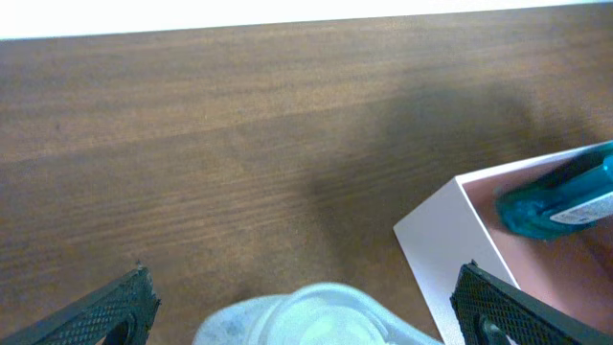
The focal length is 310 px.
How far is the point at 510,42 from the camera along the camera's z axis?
18.38 inches

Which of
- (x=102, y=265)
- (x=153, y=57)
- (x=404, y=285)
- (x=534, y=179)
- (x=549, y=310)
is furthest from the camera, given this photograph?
(x=153, y=57)

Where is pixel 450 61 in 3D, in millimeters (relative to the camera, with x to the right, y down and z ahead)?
(192, -150, 415)

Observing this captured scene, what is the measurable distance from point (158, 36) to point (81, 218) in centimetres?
21.9

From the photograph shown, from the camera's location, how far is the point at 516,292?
0.074 metres

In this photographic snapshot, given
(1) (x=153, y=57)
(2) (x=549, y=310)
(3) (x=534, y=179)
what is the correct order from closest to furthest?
(2) (x=549, y=310), (3) (x=534, y=179), (1) (x=153, y=57)

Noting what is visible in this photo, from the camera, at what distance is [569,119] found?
1.304 ft

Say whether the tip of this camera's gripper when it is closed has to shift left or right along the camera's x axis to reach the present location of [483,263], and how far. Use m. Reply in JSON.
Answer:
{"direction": "right", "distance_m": 0.105}

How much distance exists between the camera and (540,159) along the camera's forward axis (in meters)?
0.220

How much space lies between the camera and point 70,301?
0.208m

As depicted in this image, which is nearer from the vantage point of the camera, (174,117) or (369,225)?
(369,225)

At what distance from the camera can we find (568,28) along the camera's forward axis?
521 mm

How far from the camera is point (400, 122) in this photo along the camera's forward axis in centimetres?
34.3

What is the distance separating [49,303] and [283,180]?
18.6 cm

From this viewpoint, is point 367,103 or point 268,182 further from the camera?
point 367,103

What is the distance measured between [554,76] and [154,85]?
52.7 centimetres

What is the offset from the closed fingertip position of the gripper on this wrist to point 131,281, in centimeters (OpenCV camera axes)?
(-4.7, -0.4, -1.1)

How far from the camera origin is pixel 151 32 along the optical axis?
1.146 ft

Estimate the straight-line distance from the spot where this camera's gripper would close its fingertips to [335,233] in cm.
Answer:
17.2

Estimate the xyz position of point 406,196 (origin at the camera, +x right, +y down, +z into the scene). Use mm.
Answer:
(94, 22, 295)

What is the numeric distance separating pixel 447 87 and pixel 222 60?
0.899ft

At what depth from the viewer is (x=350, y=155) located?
1.011ft

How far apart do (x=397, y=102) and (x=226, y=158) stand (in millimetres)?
206

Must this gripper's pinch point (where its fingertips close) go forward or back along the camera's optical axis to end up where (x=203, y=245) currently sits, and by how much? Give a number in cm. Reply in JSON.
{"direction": "forward", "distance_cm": 14.6}

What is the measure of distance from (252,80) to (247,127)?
0.213ft

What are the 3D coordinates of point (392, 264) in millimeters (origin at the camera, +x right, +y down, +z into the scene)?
(71, 76, 259)

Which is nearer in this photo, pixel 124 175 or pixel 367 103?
pixel 124 175
